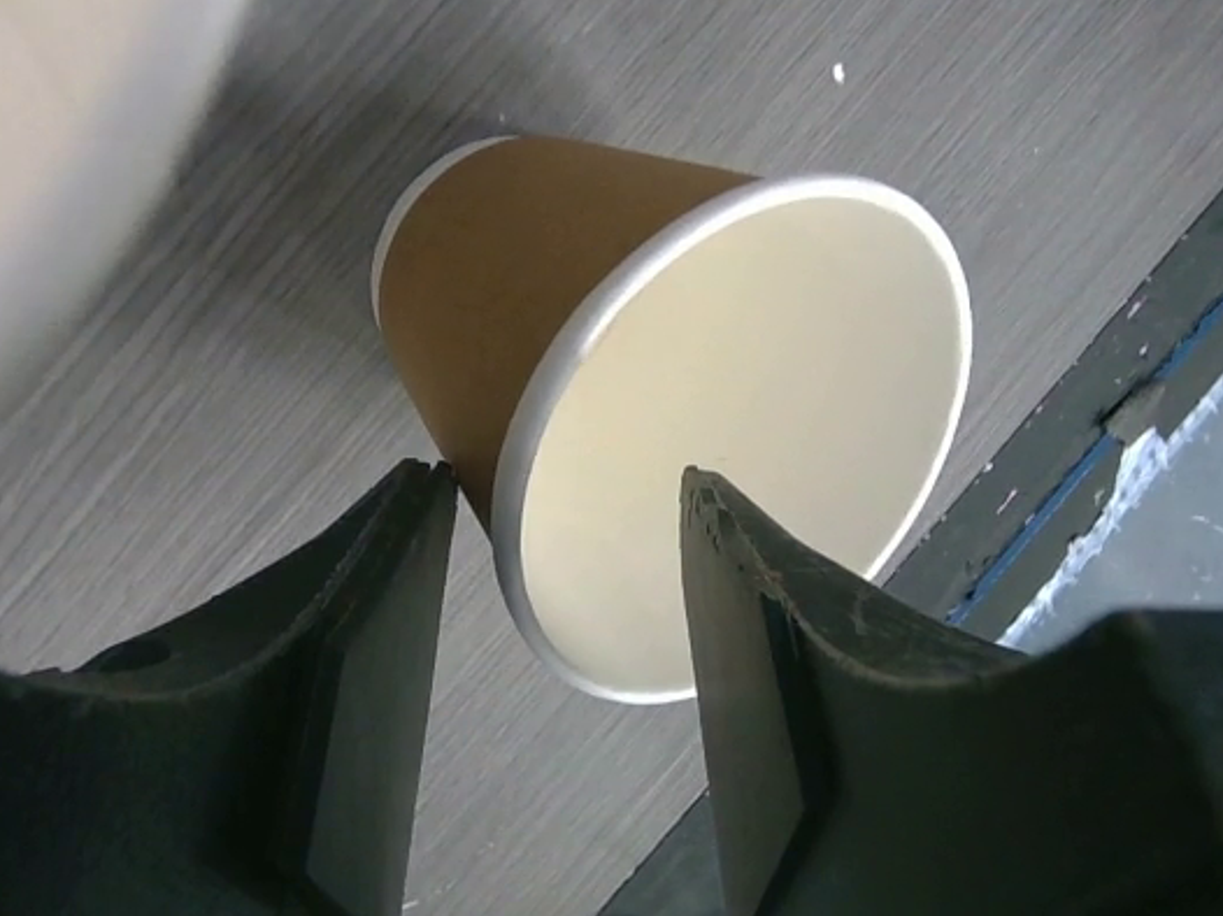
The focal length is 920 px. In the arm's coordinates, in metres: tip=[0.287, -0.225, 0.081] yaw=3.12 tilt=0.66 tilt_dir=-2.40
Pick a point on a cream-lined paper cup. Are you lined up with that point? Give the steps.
Cream-lined paper cup: at (608, 317)
Where the gripper would land if lowered straight down: (411, 334)
Gap right in the picture: about -0.006 m, ignoring height (the point only appears right of the landing spot because of the viewpoint)
Gap up in the picture: about 0.038 m
Picture right, in the arm's axes = (cos(yaw), sin(yaw)) = (cos(3.12), sin(3.12)) = (-1.000, 0.022)
Picture up, in the arm's axes = (-sin(yaw), cos(yaw)) = (-0.022, -1.000)
Move = gap right * picture right + gap up * picture up = -0.006 * (-1.000, 0.022) + 0.038 * (-0.022, -1.000) = (0.005, -0.038) m
Target = tip + move = (0.287, -0.225) + (0.005, -0.038) = (0.292, -0.263) m
Distance to move = sqrt(0.005^2 + (-0.038)^2) = 0.038 m
Lined up (within 0.02 m)? 0.038 >= 0.02, so no
